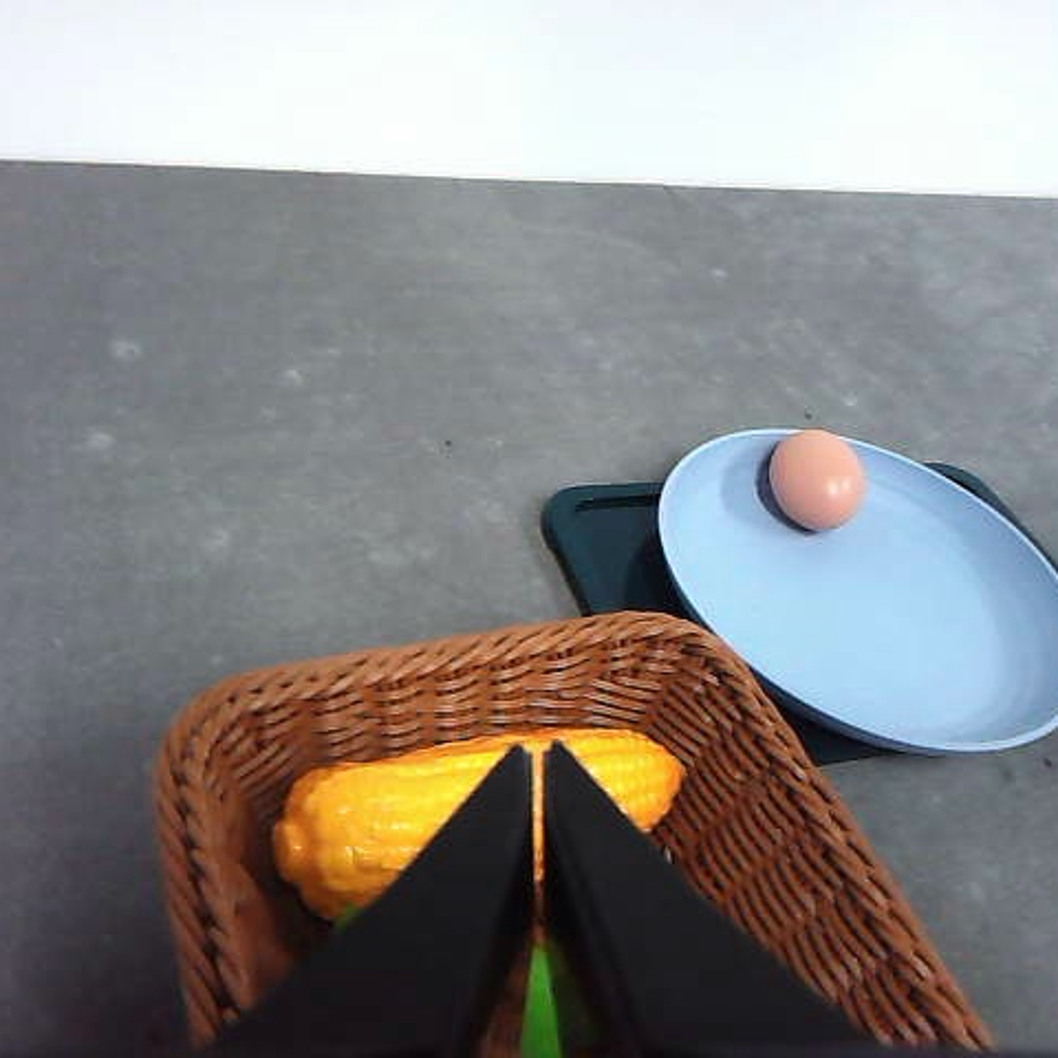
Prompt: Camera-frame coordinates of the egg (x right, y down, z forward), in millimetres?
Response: (133, -28, 504)

